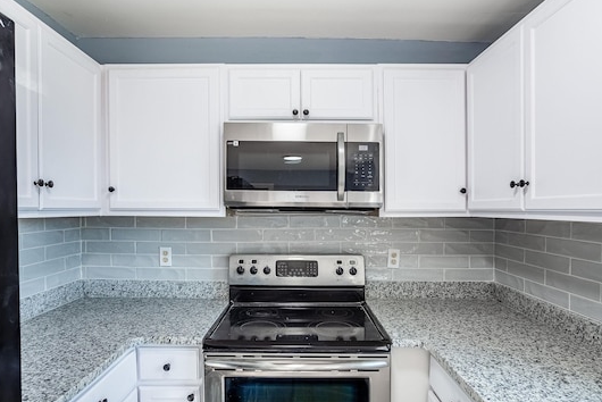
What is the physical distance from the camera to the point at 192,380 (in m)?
1.47

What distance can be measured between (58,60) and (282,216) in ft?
4.14

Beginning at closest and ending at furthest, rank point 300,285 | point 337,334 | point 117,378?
point 117,378 → point 337,334 → point 300,285

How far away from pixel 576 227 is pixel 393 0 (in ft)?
4.12

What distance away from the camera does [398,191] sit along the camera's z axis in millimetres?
1751

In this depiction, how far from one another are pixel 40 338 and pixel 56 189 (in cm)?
61

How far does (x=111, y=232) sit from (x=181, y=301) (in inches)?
23.1

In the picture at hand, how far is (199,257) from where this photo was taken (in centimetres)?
203

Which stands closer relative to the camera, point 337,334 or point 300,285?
point 337,334

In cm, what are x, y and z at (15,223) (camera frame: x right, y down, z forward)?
(-49, 4, 58)

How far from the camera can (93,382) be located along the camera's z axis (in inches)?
45.9

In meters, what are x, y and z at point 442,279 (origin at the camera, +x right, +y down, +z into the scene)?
(0.81, 0.46, 2.05)

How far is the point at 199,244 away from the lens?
2028 millimetres

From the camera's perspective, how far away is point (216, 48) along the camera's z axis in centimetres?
200

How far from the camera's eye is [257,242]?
2.03 m

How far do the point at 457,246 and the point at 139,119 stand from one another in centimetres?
186

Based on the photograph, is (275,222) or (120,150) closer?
(120,150)

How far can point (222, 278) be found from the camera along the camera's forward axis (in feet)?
6.65

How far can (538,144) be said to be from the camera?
4.09 ft

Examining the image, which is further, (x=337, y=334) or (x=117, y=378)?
(x=337, y=334)

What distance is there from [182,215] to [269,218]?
50cm

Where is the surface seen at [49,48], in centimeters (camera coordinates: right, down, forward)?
(-97, -59, 132)

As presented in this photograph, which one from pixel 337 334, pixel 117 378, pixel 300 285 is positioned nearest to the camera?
pixel 117 378
